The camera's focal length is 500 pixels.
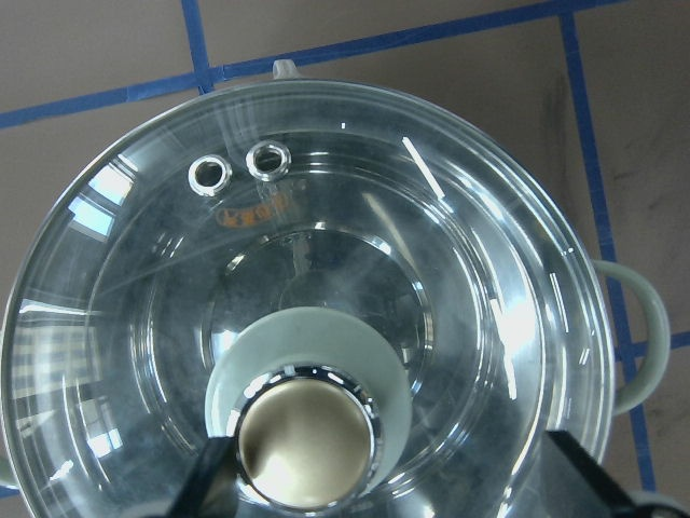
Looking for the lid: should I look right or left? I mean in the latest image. left
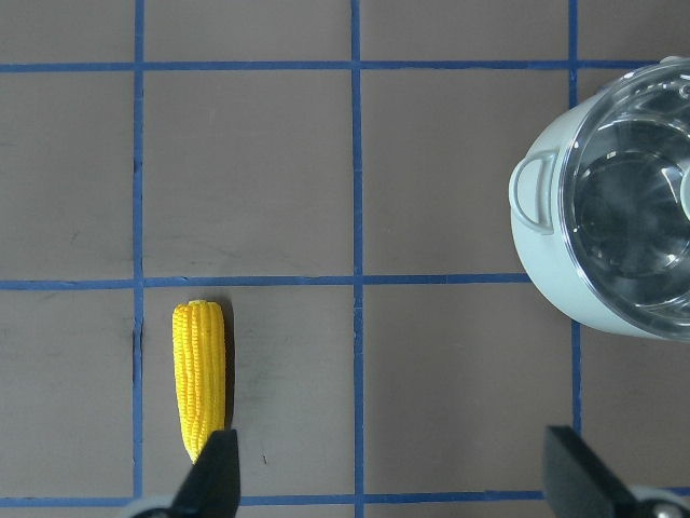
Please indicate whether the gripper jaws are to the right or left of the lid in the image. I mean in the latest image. left
